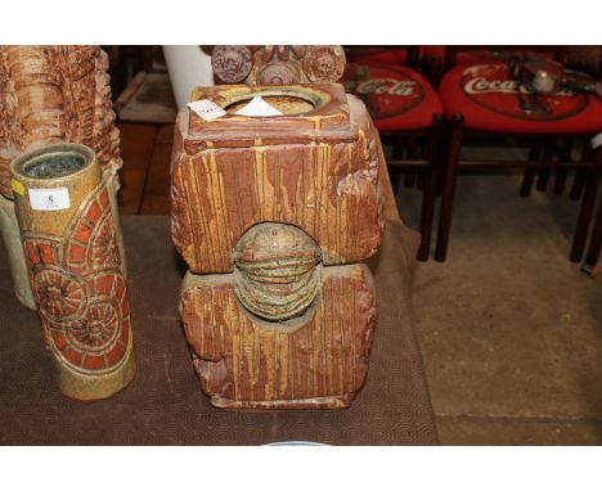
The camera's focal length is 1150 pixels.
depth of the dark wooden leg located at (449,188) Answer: Around 2.66m.
